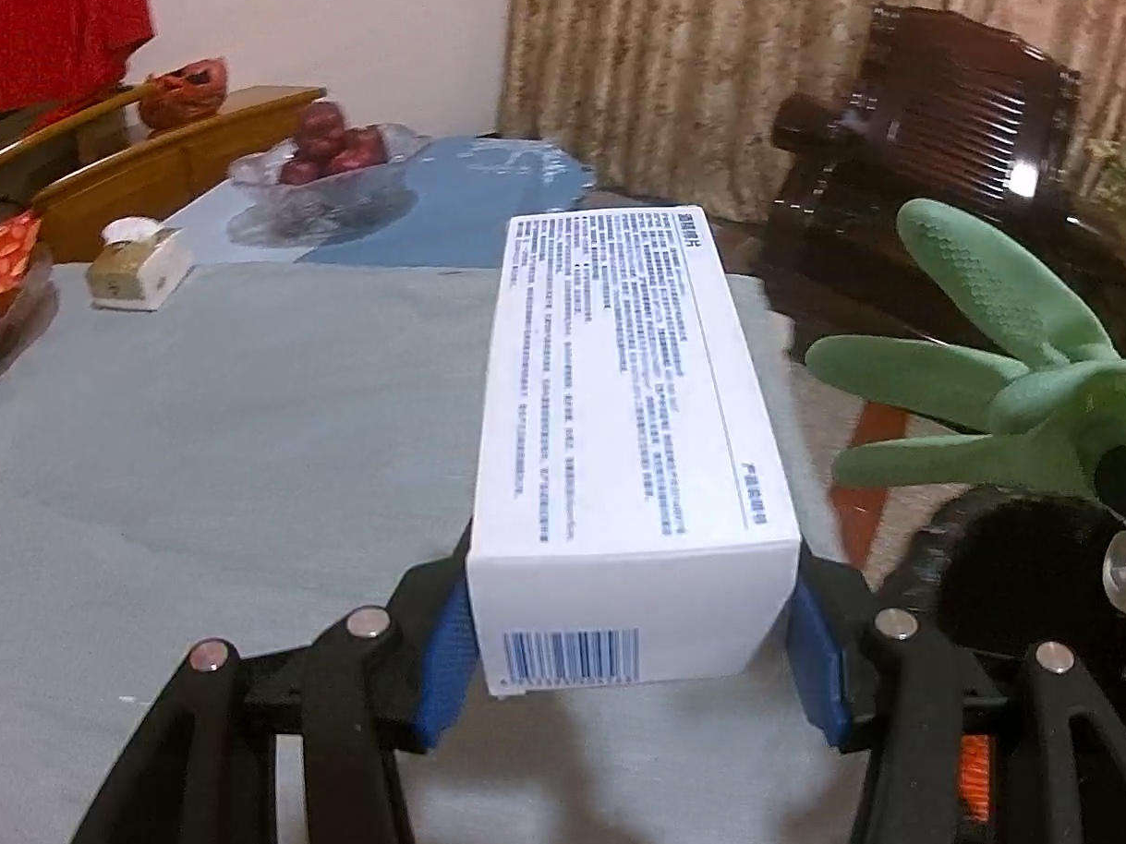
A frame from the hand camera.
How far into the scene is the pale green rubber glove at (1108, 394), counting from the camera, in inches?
around 5 inches
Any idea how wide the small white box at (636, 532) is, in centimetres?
around 5 centimetres
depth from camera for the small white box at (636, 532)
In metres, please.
around 0.09 metres
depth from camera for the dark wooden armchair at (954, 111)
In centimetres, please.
around 140 centimetres
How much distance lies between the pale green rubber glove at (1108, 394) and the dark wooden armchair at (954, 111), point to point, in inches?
around 69 inches
